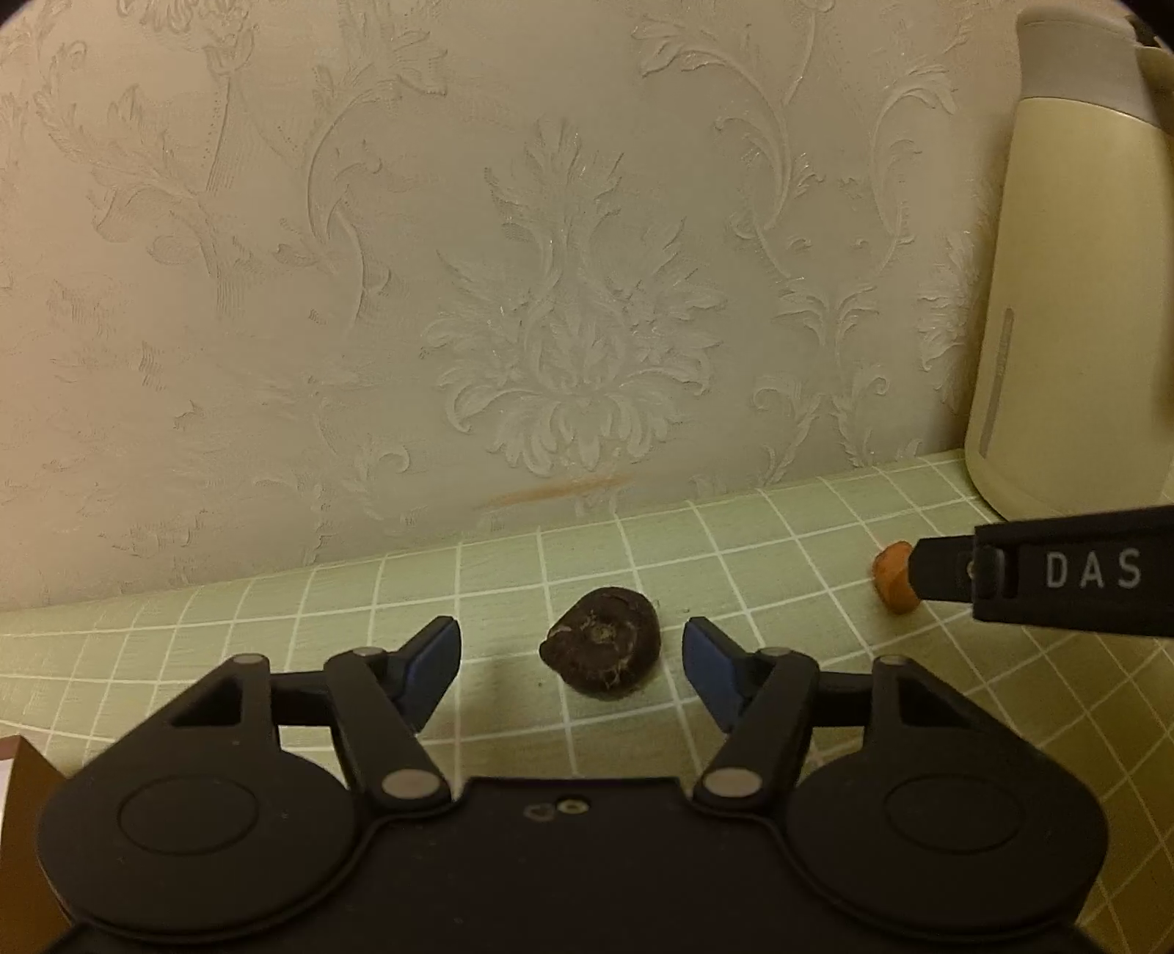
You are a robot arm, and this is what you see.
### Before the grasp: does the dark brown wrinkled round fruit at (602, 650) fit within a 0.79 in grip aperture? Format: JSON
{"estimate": false}

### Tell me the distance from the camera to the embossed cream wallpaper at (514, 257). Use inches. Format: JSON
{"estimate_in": 8.5}

